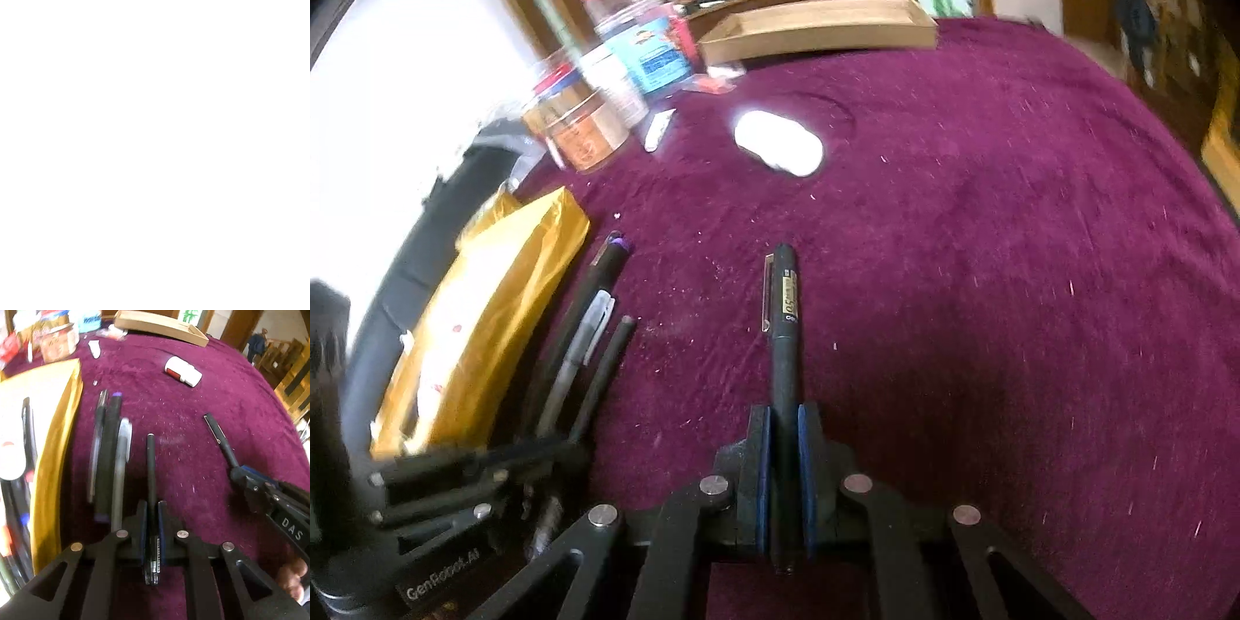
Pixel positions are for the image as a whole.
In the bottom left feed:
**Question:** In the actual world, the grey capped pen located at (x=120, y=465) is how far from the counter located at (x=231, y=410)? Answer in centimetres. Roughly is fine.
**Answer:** 20 centimetres

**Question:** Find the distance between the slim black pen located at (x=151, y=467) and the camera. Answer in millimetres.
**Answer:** 139 millimetres

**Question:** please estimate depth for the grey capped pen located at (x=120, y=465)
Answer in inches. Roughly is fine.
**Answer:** 5 inches

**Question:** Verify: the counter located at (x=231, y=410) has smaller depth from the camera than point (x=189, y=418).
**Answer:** Nope

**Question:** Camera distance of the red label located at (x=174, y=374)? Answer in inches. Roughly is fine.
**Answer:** 8 inches

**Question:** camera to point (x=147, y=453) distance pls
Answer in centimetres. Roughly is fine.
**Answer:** 14 centimetres

